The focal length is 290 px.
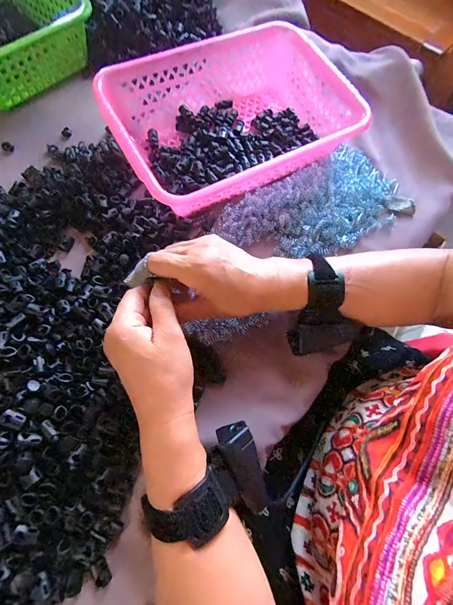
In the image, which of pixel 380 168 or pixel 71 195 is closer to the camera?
pixel 71 195

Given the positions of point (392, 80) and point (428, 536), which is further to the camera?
point (392, 80)

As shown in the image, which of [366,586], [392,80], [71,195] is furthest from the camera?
[392,80]

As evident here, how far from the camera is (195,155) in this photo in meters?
0.40

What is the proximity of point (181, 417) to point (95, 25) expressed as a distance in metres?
0.61

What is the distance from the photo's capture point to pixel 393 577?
0.17 meters

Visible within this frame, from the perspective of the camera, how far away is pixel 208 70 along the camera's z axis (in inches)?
16.46

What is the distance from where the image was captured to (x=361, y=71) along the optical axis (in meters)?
0.51

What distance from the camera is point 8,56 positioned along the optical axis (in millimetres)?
383

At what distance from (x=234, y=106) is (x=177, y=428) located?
47.3 cm

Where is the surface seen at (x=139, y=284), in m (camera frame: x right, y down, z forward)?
(-0.084, -0.017, 0.279)

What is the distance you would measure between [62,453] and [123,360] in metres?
0.11

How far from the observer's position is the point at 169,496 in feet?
0.71

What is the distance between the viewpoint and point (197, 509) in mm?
216

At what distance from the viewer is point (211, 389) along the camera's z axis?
0.30 metres

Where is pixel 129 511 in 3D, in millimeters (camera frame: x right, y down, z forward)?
(-88, 189, 263)

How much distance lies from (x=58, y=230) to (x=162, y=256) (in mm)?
183

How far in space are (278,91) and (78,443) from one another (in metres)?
0.55

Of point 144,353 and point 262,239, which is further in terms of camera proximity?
point 262,239

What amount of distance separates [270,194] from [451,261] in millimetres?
219

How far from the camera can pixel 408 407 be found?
0.23 m

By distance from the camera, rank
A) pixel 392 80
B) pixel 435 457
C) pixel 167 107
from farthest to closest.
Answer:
pixel 392 80
pixel 167 107
pixel 435 457

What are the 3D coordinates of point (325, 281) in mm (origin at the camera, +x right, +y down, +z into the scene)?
(98, -21, 287)
